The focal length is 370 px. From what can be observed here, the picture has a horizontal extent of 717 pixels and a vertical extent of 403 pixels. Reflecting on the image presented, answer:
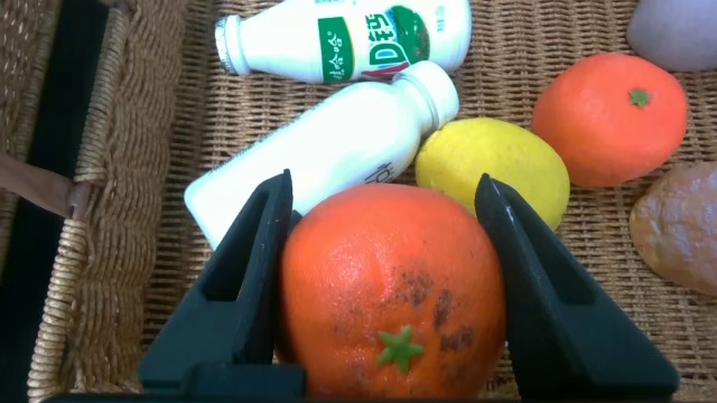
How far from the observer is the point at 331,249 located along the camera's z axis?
0.092 m

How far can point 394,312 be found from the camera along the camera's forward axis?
84 mm

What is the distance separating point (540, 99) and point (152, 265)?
0.247 meters

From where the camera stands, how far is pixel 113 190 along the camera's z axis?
6.82 inches

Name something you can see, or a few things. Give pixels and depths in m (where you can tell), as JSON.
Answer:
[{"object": "yellow lemon", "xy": [492, 168]}, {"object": "orange", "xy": [391, 293], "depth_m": 0.085}]

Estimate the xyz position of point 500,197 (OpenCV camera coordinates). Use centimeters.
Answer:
(4.5, -0.2, 11.4)

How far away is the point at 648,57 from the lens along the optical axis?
0.252m

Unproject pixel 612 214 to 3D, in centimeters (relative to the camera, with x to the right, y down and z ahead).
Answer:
(16.4, 0.6, 23.1)

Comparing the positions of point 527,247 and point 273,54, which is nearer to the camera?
point 527,247

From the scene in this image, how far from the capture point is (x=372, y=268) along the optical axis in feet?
0.285

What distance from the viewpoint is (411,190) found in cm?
10.7

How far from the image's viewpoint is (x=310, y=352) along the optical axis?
0.089 meters

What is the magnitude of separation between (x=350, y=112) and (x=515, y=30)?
16.4 cm

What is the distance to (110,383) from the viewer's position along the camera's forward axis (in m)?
0.163

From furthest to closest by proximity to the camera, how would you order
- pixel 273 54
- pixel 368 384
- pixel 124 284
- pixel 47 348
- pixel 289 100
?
pixel 289 100
pixel 273 54
pixel 124 284
pixel 47 348
pixel 368 384

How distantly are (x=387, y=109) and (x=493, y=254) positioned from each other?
10.9 cm

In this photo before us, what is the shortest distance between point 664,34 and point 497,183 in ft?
0.714
